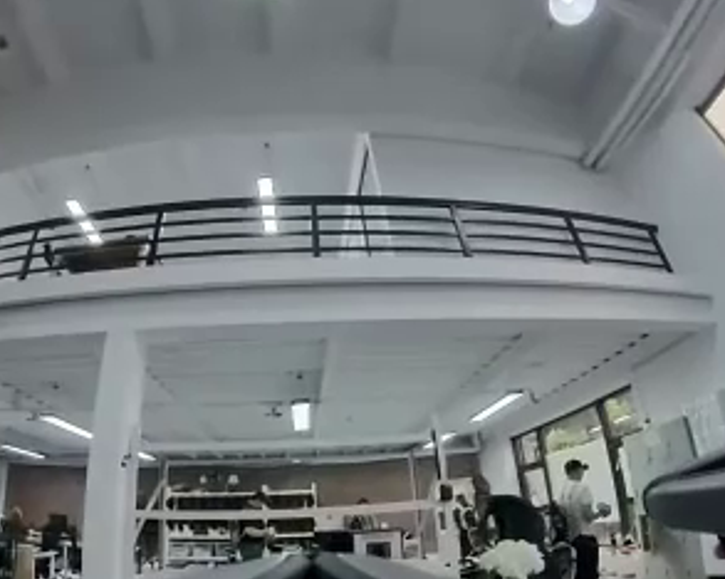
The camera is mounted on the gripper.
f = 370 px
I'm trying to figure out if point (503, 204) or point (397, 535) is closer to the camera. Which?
point (397, 535)

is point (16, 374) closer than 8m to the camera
yes

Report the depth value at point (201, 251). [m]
3.00

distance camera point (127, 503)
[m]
1.73

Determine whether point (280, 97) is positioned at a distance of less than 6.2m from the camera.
yes

